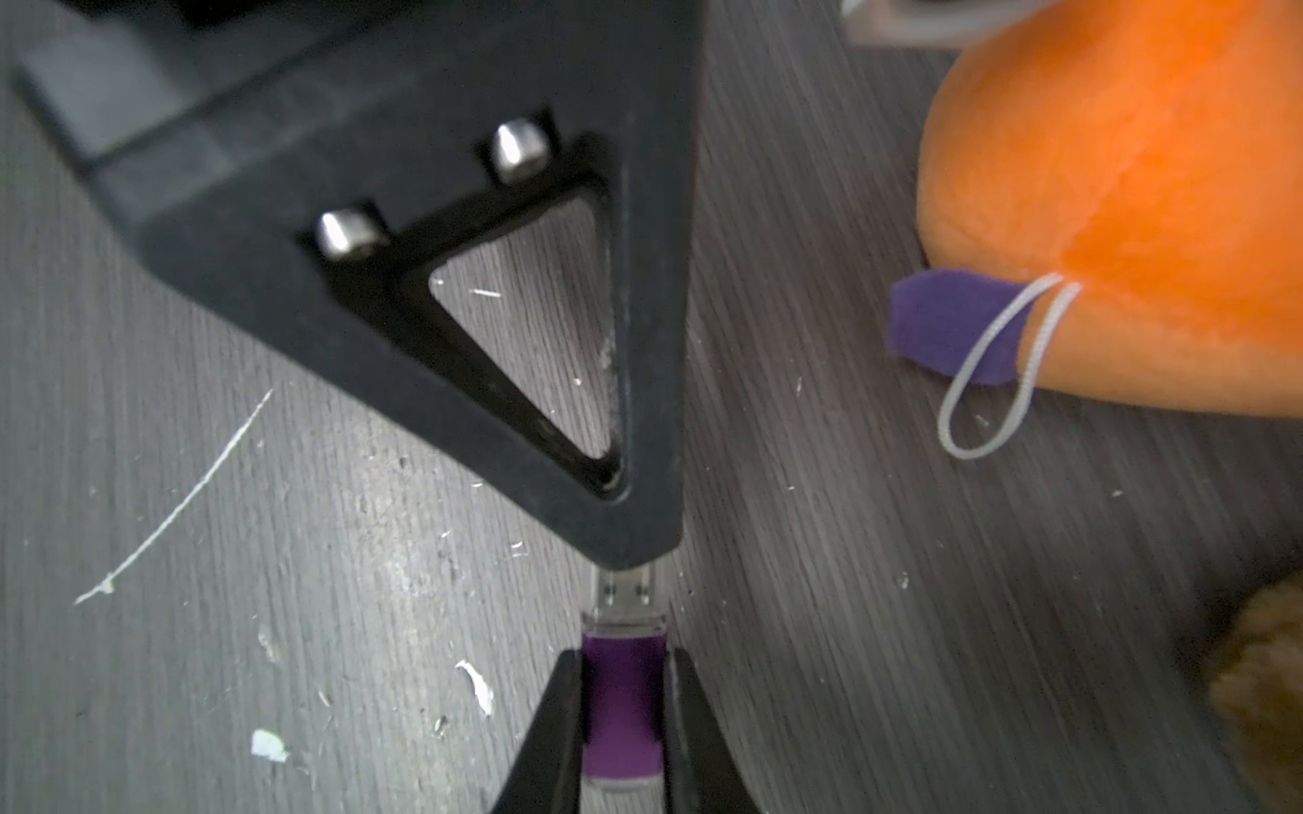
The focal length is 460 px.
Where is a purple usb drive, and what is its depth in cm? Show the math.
Position in the image: (622, 712)
Opposite edges: (584, 677), (662, 677)
Apparent size = 662 − 584 = 78 px
Physical size ≈ 1.5 cm
Distance = focal length × physical size / apparent size = 460 × 1.5 / 78 = 8.8 cm
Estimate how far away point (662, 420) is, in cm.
6.7
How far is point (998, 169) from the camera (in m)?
0.09
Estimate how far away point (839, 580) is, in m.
0.13
